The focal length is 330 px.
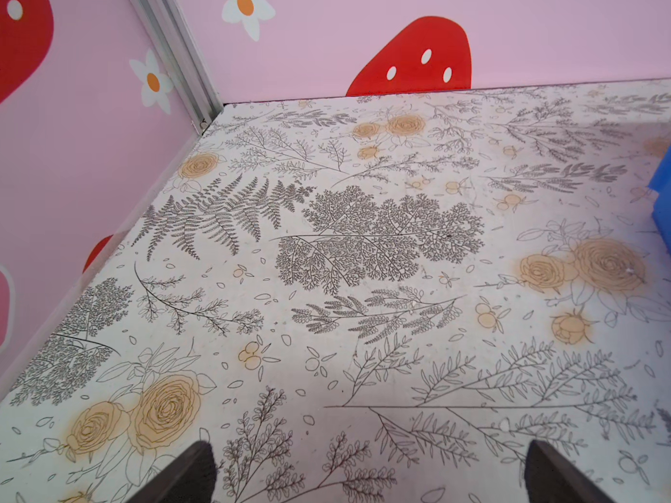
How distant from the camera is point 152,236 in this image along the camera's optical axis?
0.982ft

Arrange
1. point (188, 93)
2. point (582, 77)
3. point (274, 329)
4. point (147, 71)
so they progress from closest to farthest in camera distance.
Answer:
point (274, 329)
point (582, 77)
point (147, 71)
point (188, 93)

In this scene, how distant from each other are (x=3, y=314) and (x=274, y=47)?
0.363 metres

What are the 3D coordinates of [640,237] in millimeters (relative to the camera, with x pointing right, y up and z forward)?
(205, 9, 196)

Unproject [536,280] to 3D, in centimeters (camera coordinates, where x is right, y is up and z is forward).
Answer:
(12.9, -1.7, 19.3)

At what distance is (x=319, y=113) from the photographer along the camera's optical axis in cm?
38.8

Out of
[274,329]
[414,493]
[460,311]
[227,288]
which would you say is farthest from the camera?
[227,288]

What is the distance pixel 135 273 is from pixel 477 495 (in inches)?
10.71

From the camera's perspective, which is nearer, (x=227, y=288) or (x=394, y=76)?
(x=227, y=288)

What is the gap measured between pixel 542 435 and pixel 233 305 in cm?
19.7

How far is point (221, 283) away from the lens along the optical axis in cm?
24.7

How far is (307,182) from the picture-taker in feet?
1.009

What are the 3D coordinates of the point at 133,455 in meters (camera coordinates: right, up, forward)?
(-0.106, -0.102, 0.180)

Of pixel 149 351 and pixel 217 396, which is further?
pixel 149 351

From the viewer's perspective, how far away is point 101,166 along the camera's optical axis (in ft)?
1.198

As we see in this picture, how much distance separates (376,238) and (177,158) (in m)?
0.338

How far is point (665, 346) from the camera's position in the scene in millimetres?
152

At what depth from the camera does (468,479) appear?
0.137 metres

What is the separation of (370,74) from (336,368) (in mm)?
358

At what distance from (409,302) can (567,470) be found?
0.444 feet

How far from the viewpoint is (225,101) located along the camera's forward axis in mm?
485

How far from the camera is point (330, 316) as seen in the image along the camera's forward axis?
209mm

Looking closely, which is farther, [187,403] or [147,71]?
[147,71]
